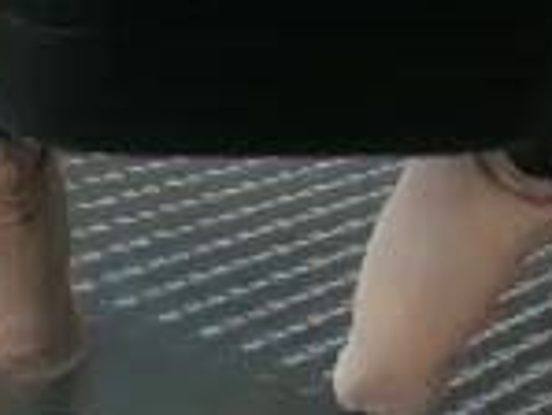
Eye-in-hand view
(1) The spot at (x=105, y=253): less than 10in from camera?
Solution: nope
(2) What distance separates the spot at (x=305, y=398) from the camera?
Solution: 18.7in
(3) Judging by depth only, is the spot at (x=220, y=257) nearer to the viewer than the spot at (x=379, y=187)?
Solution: yep
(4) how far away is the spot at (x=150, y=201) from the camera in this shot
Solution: 20.9in
